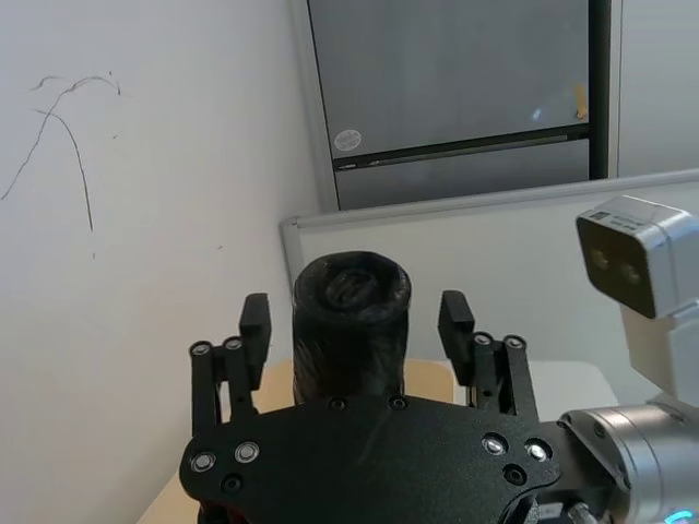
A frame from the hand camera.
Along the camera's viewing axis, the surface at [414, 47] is 1058 mm out.
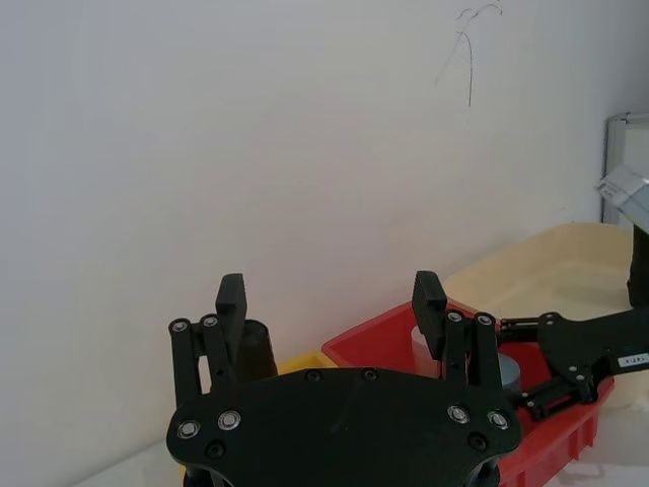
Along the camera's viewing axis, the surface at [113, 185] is 374 mm out.
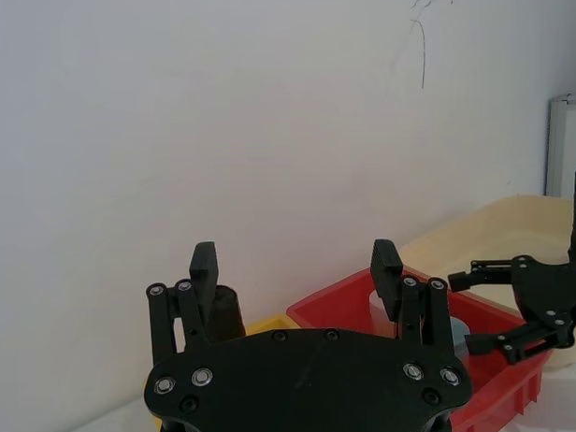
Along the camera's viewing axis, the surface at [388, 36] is 532 mm out.
